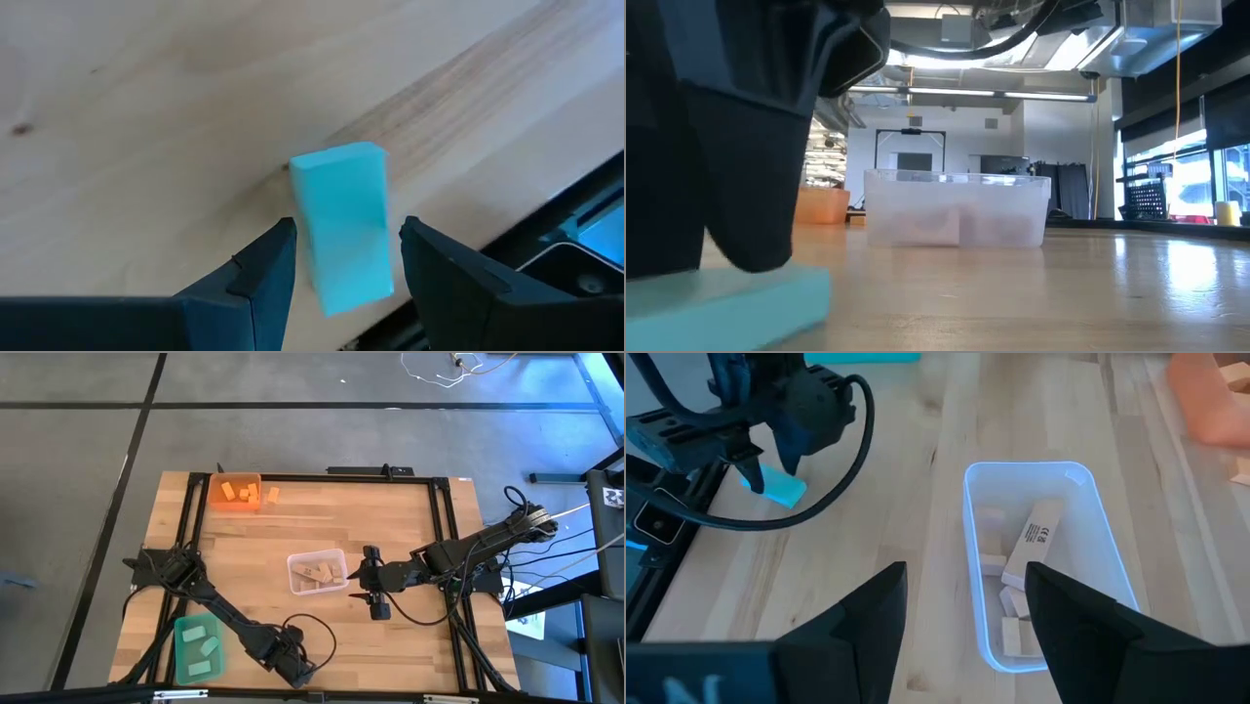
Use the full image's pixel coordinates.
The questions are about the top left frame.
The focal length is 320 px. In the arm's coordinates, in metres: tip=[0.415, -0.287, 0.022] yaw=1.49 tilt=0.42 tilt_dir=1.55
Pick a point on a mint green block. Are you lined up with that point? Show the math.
Mint green block: pixel (340, 225)
Where the gripper would land: (343, 233)
Gap right in the picture ≈ -0.001 m
Gap up in the picture ≈ 0.003 m
Picture right, in the arm's axes = (cos(yaw), sin(yaw)) = (cos(1.49), sin(1.49)) = (0.081, 0.997)
Picture up, in the arm's axes = (-sin(yaw), cos(yaw)) = (-0.997, 0.081)
Move = gap right × picture right + gap up × picture up = -0.001 × (0.081, 0.997) + 0.003 × (-0.997, 0.081) = (-0.003, -0.001) m
Target = tip + move = (0.415, -0.287) + (-0.003, -0.001) = (0.412, -0.288) m
Length of the move = √((-0.003)² + (-0.001)²) = 0.003 m
Lined up (within 0.02 m)? 0.003 < 0.02, so yes
